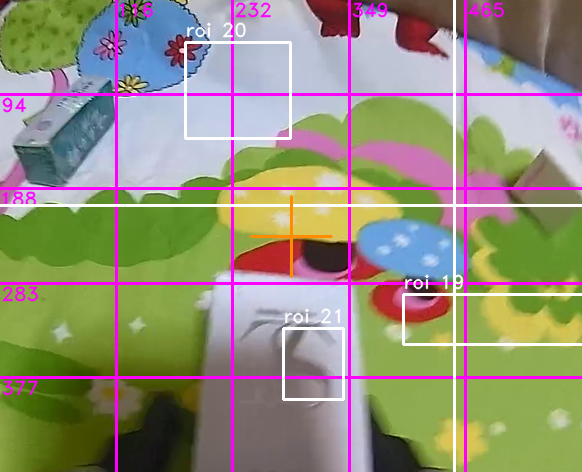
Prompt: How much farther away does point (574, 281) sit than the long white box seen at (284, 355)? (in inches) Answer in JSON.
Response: {"result_in": 3.4}

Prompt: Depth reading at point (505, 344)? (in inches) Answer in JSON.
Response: {"result_in": 5.8}

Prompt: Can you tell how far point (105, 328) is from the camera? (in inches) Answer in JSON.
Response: {"result_in": 5.2}

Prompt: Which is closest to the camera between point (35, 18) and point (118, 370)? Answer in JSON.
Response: {"result": "point (118, 370)"}

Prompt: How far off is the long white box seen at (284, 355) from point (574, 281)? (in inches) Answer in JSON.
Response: {"result_in": 7.4}

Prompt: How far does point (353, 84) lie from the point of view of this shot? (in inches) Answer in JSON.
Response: {"result_in": 9.7}

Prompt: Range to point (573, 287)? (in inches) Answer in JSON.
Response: {"result_in": 7.0}

